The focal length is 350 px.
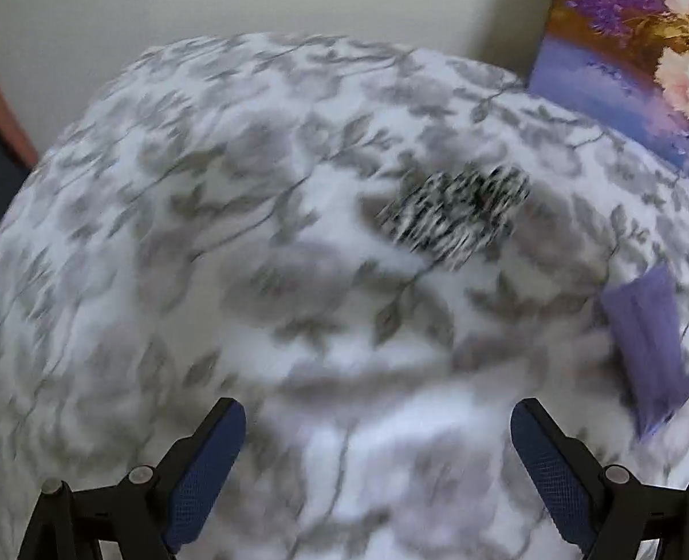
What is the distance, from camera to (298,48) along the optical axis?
31.6 centimetres

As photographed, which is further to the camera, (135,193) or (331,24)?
(331,24)

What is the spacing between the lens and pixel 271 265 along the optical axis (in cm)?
20.5

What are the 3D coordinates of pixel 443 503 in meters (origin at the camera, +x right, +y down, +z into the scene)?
(0.047, 0.111, 0.144)

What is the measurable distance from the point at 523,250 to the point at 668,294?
0.340ft

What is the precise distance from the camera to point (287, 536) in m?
0.140

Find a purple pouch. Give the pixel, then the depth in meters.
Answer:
(650, 347), 0.142 meters

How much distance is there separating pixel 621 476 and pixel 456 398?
102 mm

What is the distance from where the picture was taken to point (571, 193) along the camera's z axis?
0.220 metres

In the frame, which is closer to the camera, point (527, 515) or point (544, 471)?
point (544, 471)

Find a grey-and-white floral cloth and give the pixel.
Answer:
[206,256]

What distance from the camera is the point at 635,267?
19.2 centimetres

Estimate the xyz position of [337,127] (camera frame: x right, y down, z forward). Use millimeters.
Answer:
(-7, -118, 253)

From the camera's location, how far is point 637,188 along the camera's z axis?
0.224m

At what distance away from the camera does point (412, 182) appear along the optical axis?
22.7 centimetres

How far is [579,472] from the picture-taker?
6.1 centimetres

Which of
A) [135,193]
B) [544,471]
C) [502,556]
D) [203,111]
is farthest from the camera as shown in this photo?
[203,111]

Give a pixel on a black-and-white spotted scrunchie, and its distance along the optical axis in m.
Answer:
(458, 216), 0.183 m

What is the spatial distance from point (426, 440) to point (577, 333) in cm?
11.2

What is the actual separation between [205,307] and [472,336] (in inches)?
6.03
